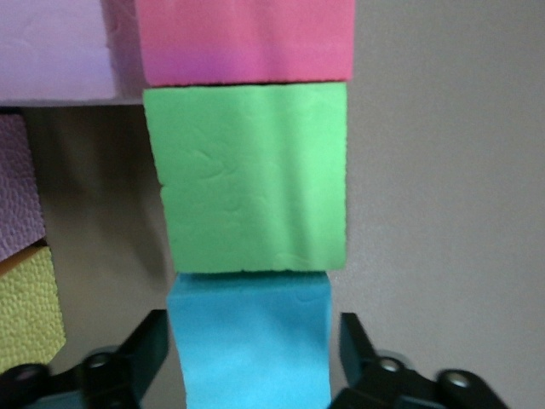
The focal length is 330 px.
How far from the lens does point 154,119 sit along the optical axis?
0.097 m

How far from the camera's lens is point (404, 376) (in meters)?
0.104

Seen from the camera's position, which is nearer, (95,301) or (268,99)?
(268,99)

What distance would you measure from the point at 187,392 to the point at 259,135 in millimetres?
100

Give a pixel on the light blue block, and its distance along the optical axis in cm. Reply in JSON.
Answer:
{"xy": [249, 342], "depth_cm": 12.0}

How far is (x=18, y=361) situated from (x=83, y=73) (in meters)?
0.136

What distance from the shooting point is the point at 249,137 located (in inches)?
3.86

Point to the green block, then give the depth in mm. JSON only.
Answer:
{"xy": [256, 179], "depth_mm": 102}

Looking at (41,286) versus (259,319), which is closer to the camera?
(259,319)

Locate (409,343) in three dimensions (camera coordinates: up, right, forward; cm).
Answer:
(-8.1, 8.0, 19.5)

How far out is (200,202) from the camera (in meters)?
0.104

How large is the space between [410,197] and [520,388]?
152mm

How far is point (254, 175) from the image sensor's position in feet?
0.332

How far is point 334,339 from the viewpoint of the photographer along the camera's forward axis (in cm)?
19.3

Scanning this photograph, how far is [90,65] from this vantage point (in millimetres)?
92

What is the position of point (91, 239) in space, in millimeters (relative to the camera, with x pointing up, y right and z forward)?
(-16, -94, 168)

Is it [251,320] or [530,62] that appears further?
[530,62]

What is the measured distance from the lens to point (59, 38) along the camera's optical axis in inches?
3.55

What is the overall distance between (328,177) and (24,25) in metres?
0.094
